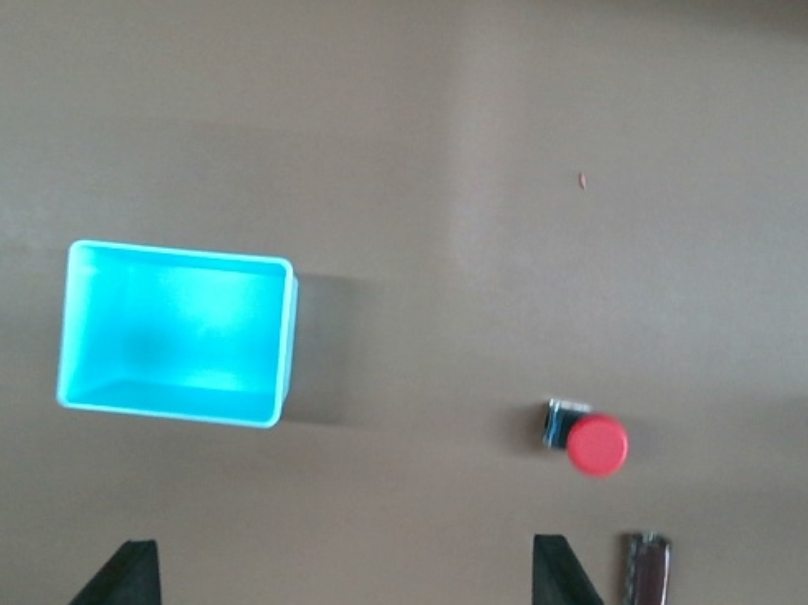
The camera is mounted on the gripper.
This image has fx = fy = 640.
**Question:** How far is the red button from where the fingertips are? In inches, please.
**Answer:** About 11.2 inches straight-line.

